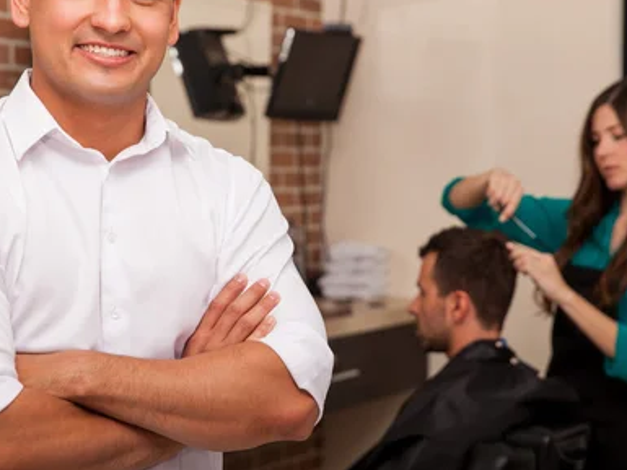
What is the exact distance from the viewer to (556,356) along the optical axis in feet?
9.31

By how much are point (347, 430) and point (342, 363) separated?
2.44 feet

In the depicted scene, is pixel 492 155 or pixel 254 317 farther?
pixel 492 155

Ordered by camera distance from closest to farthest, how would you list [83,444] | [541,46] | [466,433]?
[83,444] → [466,433] → [541,46]

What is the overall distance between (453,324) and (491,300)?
0.11m

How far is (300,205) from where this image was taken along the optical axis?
4.22 metres

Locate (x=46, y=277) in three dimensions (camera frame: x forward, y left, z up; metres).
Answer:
(1.36, 0.34, -0.05)

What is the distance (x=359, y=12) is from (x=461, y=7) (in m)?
0.47

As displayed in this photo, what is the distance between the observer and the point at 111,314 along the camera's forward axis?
1398mm

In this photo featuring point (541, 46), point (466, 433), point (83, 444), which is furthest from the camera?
point (541, 46)

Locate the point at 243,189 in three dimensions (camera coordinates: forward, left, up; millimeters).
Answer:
(1542, 101, 66)

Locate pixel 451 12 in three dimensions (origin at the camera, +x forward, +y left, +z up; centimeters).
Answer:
(388, -51, 82)

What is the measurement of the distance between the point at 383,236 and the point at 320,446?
88 centimetres

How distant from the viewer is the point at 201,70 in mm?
3256

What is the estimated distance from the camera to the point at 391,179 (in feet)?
13.5

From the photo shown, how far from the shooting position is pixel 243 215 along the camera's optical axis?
4.99 feet

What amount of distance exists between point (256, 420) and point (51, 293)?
31 cm

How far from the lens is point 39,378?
1302 millimetres

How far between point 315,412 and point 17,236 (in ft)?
1.49

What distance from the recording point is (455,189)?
120 inches

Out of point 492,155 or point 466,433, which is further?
point 492,155

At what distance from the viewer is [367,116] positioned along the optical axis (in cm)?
416

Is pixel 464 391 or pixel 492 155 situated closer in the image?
pixel 464 391
